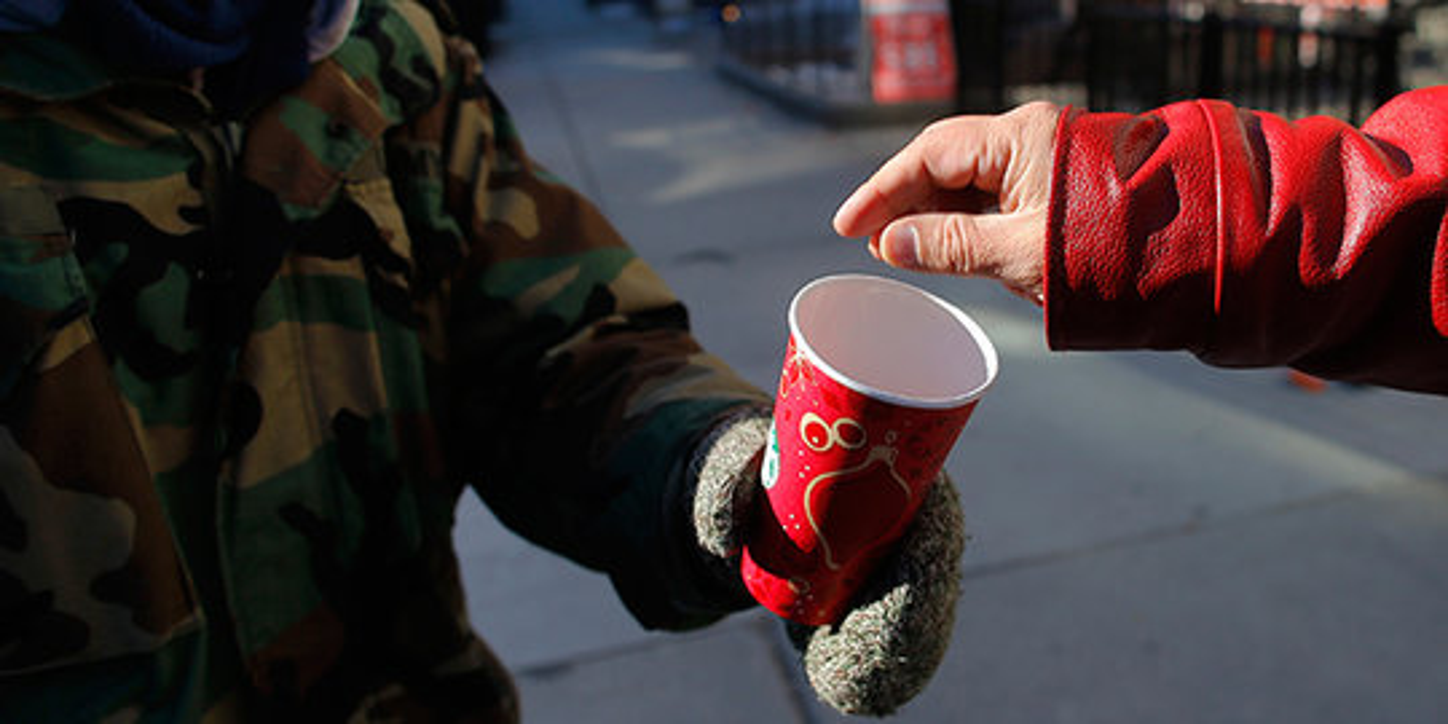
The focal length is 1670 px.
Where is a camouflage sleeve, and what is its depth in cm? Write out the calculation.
Pixel: (567, 366)
Endpoints: (449, 49), (679, 623)
Apparent size = √((679 − 449)² + (623 − 49)²) = 618 px
Physical size ≈ 32.9 cm
Depth = focal length × physical size / apparent size = 1670 × 32.9 / 618 = 88.9 cm
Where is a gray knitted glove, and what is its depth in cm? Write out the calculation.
Pixel: (886, 601)
Endpoints: (703, 443), (937, 666)
Apparent size = √((937 − 703)² + (666 − 443)²) = 323 px
Physical size ≈ 14.3 cm
Depth = focal length × physical size / apparent size = 1670 × 14.3 / 323 = 73.9 cm
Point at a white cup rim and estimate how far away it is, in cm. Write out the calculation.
Pixel: (883, 392)
Endpoints: (789, 309), (993, 376)
Apparent size = √((993 − 789)² + (376 − 309)²) = 215 px
Physical size ≈ 9.1 cm
Depth = focal length × physical size / apparent size = 1670 × 9.1 / 215 = 70.7 cm
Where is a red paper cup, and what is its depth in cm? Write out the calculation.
Pixel: (856, 435)
Endpoints: (787, 618), (915, 288)
Apparent size = √((915 − 787)² + (618 − 288)²) = 354 px
Physical size ≈ 15.3 cm
Depth = focal length × physical size / apparent size = 1670 × 15.3 / 354 = 72.2 cm
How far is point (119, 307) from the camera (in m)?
0.760
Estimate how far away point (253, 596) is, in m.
0.800
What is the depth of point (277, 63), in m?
0.808
